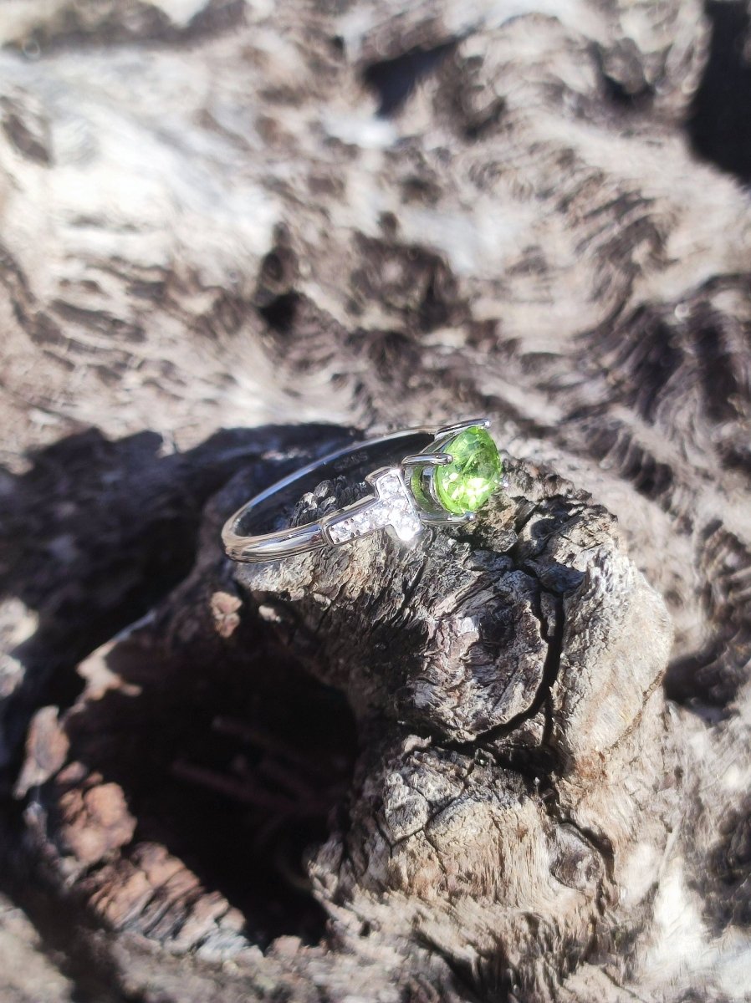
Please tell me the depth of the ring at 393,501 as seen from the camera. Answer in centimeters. 7.9
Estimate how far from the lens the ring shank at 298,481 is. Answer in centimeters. 8.7
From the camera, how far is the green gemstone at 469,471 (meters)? 0.078
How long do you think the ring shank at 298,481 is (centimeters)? 2.1
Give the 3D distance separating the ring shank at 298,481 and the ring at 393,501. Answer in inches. 0.5
